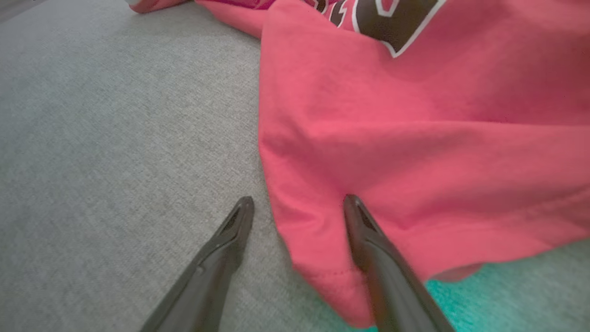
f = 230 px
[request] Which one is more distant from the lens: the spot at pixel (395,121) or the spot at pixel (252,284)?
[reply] spot at pixel (395,121)
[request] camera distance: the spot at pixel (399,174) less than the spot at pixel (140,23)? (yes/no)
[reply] yes
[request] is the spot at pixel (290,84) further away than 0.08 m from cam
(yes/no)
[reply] yes
